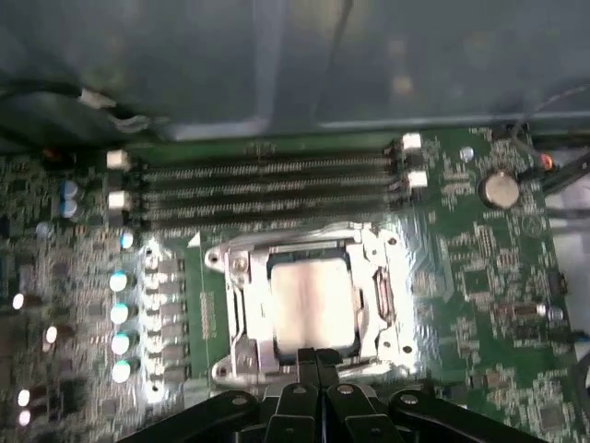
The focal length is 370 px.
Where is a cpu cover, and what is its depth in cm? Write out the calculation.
Location: (378, 277)
Opposite edges: (228, 310), (410, 294)
Span in the image = √((410 - 228)² + (310 - 294)²) = 183 px
True span ≈ 9.5 cm
Distance from the camera = focal length × true span / span in the image = 370 × 9.5 / 183 = 19.2 cm
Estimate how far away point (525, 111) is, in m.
0.203
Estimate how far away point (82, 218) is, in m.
0.183
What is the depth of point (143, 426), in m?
0.171
